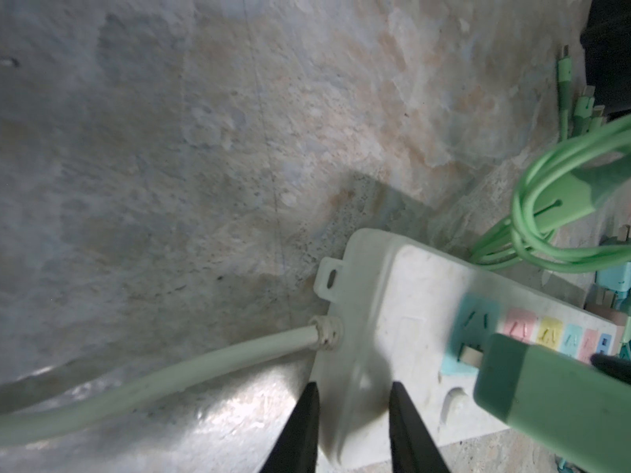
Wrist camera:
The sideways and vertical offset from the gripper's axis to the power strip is 0.03 m to the right and 0.03 m up.
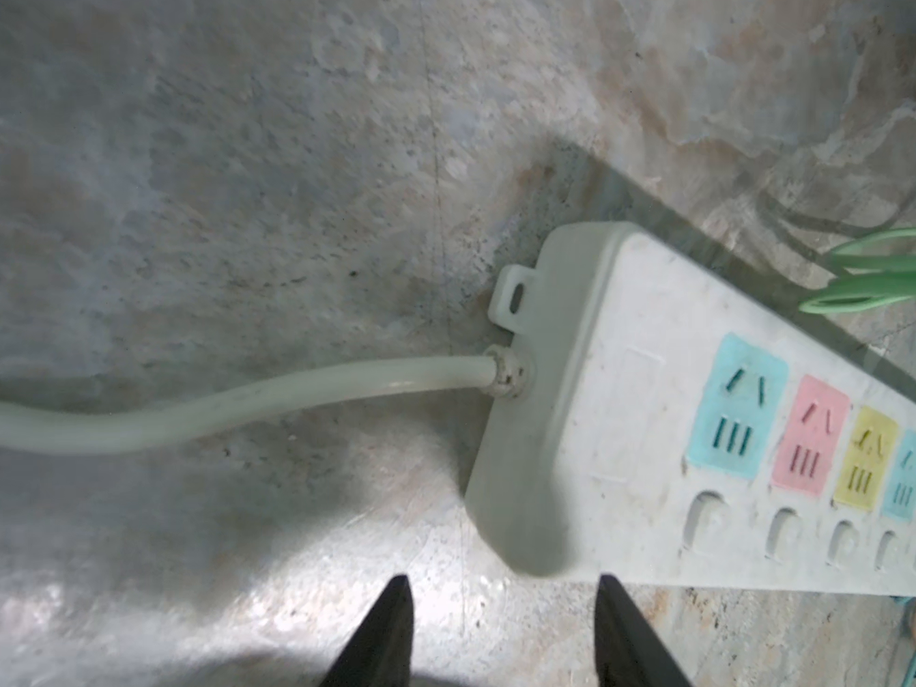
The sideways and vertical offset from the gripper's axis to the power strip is 0.05 m to the right and 0.01 m up.
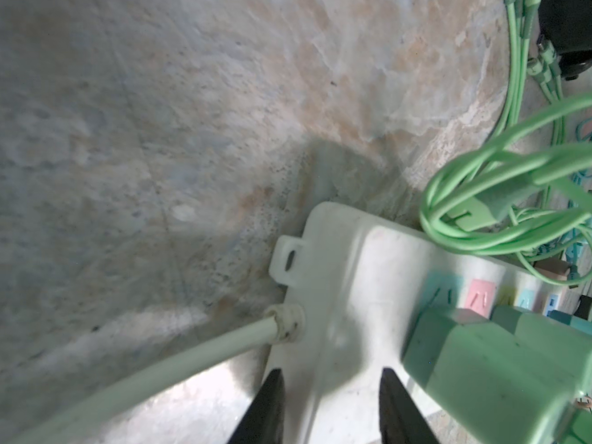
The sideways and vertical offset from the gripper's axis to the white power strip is 0.01 m to the right and 0.03 m up.
